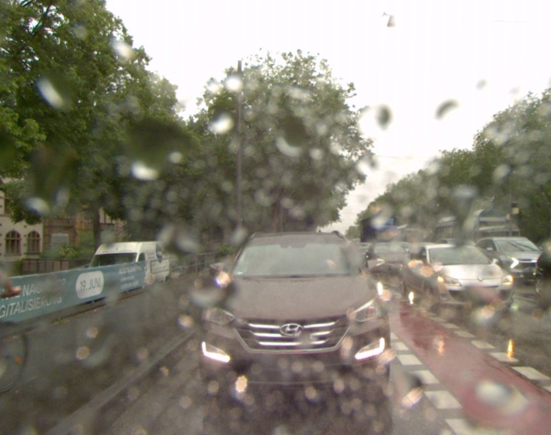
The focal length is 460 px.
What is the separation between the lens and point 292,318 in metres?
4.06

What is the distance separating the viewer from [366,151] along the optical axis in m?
43.3

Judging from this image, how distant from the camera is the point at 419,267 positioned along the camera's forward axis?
10393 millimetres

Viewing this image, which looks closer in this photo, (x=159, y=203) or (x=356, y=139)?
(x=159, y=203)

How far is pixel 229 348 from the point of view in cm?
397

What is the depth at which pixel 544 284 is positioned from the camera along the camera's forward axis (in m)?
11.4

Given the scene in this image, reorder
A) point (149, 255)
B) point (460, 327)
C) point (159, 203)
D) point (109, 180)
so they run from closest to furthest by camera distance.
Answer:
1. point (460, 327)
2. point (149, 255)
3. point (109, 180)
4. point (159, 203)

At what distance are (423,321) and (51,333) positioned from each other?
698cm

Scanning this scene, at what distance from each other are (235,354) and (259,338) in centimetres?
25

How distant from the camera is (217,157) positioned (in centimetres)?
3657

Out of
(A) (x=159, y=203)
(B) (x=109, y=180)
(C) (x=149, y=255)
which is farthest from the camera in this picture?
(A) (x=159, y=203)

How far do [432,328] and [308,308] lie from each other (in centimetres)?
512

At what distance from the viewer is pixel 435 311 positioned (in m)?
9.29

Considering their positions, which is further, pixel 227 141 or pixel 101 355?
pixel 227 141

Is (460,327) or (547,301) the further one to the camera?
(547,301)

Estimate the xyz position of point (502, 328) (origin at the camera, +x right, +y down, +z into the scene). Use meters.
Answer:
(4.34, 2.11, 8.35)

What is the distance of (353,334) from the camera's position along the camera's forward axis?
4.16 m

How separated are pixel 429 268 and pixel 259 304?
21.4 feet

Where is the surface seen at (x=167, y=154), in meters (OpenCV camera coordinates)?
(-6.79, -4.02, 30.55)

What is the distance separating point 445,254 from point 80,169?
53.8ft

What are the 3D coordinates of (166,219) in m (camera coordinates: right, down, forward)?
(-8.64, 0.26, 38.26)

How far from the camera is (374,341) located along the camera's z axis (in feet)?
13.4

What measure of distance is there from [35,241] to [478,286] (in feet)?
158
